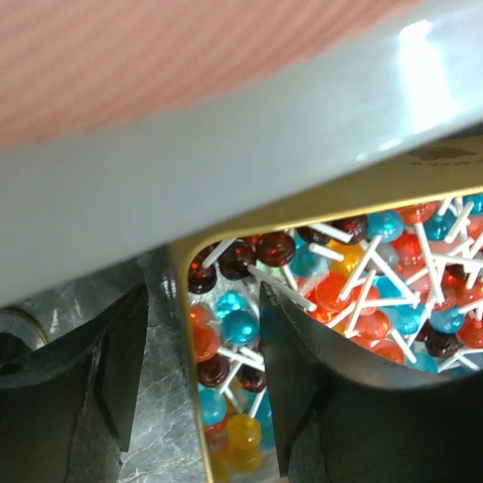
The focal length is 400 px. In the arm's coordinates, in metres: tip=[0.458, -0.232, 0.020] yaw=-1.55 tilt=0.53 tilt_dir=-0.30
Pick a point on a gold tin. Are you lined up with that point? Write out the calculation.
Gold tin: at (458, 166)
Spot straight below the gripper: (201, 292)
Gap right in the picture ≈ 0.075 m
Gap up in the picture ≈ 0.049 m
Picture right, in the arm's axes = (cos(yaw), sin(yaw)) = (cos(-1.55), sin(-1.55)) = (0.021, -1.000)
Picture up, in the arm's axes = (-sin(yaw), cos(yaw)) = (1.000, 0.021)
Move = gap right × picture right + gap up × picture up = 0.075 × (0.021, -1.000) + 0.049 × (1.000, 0.021) = (0.051, -0.074) m
New position = tip + move = (0.458, -0.232) + (0.051, -0.074) = (0.509, -0.306) m
Distance to move = √(0.051² + (-0.074)²) = 0.090 m
Lined up (within 0.02 m)? 0.090 ≥ 0.02, so no
